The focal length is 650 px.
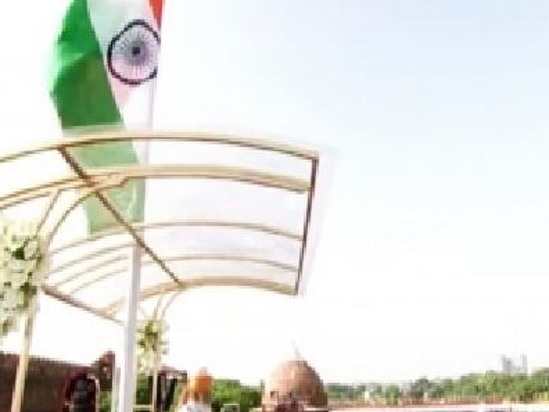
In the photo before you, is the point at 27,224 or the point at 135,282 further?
the point at 135,282

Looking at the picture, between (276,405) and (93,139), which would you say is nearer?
(93,139)

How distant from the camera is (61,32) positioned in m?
5.28

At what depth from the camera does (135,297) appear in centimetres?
595

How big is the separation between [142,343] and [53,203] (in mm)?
5187

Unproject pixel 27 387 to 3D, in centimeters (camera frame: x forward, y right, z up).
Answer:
(1722, -647, -474)

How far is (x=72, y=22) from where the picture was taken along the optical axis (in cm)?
535

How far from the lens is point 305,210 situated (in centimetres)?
523

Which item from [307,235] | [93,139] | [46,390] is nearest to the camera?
[93,139]

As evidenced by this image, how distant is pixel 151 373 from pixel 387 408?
207ft

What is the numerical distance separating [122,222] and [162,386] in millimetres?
4915

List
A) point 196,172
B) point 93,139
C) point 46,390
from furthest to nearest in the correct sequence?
point 46,390 > point 196,172 > point 93,139

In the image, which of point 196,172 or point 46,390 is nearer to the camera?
point 196,172

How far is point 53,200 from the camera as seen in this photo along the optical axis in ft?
12.5

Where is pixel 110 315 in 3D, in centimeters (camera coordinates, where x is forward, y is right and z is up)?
(796, -199, -133)

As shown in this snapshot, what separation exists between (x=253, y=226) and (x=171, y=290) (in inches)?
116

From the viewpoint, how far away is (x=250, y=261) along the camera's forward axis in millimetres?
7258

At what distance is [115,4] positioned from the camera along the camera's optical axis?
5.72 metres

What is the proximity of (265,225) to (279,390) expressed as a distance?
24.4m

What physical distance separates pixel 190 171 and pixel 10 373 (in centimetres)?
1271

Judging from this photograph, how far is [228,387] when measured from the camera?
5418 cm

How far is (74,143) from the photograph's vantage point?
11.7 feet

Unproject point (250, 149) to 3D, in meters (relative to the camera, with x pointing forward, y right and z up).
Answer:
(4.17, -0.16, 0.36)
